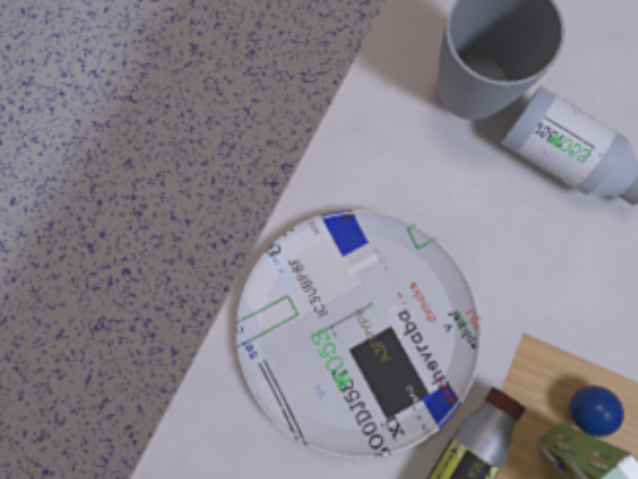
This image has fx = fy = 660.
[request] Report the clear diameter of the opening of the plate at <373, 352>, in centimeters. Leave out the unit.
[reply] 19.9
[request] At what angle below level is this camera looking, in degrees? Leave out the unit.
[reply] 82
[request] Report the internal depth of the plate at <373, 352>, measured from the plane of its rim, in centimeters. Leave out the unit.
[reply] 1.2
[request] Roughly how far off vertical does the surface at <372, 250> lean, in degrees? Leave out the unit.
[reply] 90
